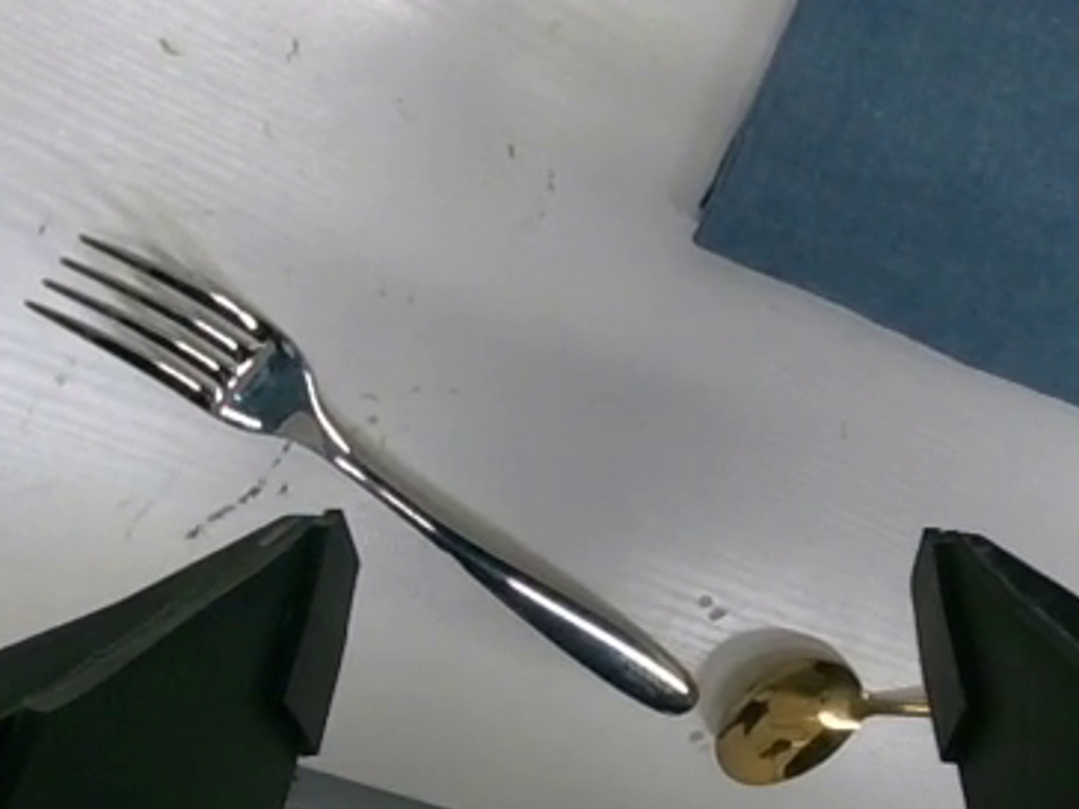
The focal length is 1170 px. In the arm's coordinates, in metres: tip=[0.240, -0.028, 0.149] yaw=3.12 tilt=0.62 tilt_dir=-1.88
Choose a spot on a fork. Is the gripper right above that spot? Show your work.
Fork: at (188, 336)
Spot straight below the gripper: (535, 320)
Gap right in the picture ≈ -0.080 m
Gap up in the picture ≈ -0.001 m
Picture right, in the arm's axes = (cos(yaw), sin(yaw)) = (cos(3.12), sin(3.12)) = (-1.000, 0.022)
Picture up, in the arm's axes = (-sin(yaw), cos(yaw)) = (-0.022, -1.000)
Move = gap right * picture right + gap up * picture up = -0.080 * (-1.000, 0.022) + (-0.001) * (-0.022, -1.000) = (0.080, -0.001) m
Goal = tip + move = (0.240, -0.028) + (0.080, -0.001) = (0.320, -0.029) m
Distance to move = sqrt(0.080^2 + (-0.001)^2) = 0.080 m
Lined up (within 0.02 m)? 0.080 >= 0.02, so no
